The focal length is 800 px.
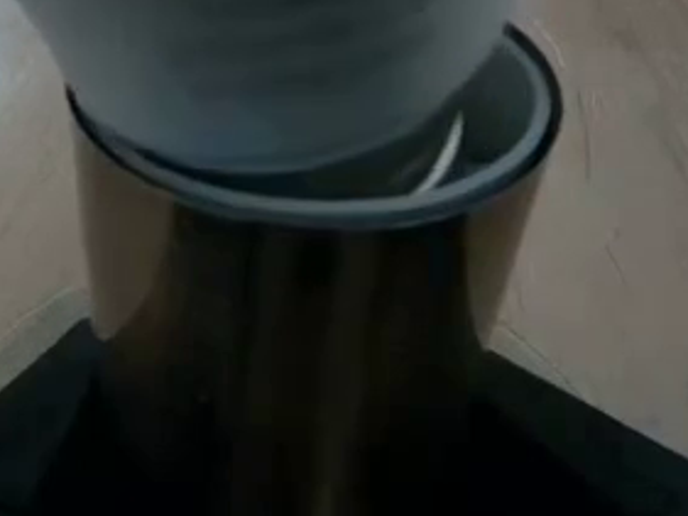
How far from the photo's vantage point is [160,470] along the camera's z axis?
3.21 inches

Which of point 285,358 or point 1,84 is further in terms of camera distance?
point 1,84

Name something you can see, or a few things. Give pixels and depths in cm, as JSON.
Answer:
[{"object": "shiny silvery-grey socket", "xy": [295, 399], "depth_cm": 7.0}]

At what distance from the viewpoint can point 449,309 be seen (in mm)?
70

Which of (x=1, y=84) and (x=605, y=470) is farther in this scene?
(x=1, y=84)

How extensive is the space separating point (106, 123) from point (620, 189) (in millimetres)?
156

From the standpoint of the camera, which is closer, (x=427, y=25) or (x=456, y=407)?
(x=427, y=25)

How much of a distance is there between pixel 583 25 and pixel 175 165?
229 millimetres

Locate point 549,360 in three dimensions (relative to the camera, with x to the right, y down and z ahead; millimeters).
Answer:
(36, 18, 151)

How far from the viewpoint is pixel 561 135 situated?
0.692 feet

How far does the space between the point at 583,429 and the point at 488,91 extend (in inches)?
1.29

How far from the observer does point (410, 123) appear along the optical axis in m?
0.065

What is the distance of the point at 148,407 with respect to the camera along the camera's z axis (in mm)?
77

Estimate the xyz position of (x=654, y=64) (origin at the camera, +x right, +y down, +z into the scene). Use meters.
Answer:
(0.088, -0.056, 0.246)

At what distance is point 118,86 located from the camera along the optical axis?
0.058m

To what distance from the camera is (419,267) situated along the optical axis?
0.065m

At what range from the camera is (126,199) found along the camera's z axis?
2.45 inches

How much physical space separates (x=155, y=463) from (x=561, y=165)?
0.475ft
